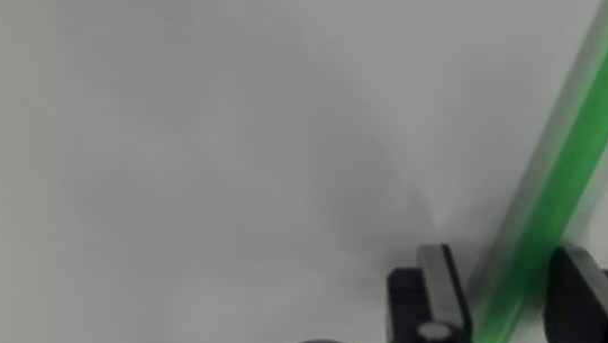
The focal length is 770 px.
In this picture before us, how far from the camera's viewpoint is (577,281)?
0.145 metres

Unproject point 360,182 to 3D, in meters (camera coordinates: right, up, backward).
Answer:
(0.012, -0.002, -0.162)

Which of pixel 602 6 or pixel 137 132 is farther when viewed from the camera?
pixel 137 132

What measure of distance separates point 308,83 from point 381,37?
17 millimetres

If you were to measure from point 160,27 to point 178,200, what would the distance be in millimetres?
37

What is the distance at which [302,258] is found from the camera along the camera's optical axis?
17.0 centimetres

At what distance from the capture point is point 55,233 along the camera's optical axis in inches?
7.00

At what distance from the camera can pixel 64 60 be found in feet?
0.536

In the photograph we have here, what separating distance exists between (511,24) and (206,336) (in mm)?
98

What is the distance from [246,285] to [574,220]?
7.3 centimetres

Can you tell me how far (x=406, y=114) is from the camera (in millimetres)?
155

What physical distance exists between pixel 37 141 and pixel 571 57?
4.44 inches

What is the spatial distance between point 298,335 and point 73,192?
0.196 ft

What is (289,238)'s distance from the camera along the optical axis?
0.169 m

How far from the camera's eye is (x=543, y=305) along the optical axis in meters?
0.165

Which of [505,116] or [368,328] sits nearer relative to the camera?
[505,116]

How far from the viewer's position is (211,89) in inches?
6.31

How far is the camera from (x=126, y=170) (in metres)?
0.170

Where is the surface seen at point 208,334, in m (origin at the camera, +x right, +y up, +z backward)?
(-0.022, -0.038, -0.181)

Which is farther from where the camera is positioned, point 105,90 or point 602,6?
point 105,90

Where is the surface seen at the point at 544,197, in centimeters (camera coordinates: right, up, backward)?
(5.0, -0.5, -15.6)
